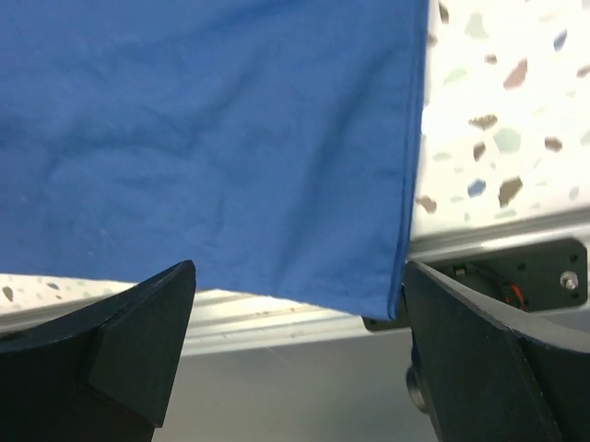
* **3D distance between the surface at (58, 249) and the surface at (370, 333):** 14 in.
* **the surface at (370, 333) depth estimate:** 15 in.
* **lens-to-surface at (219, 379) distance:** 19 in.
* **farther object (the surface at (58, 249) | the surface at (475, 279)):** The surface at (58, 249).
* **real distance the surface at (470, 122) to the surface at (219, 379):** 17 in.
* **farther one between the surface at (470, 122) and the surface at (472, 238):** The surface at (472, 238).
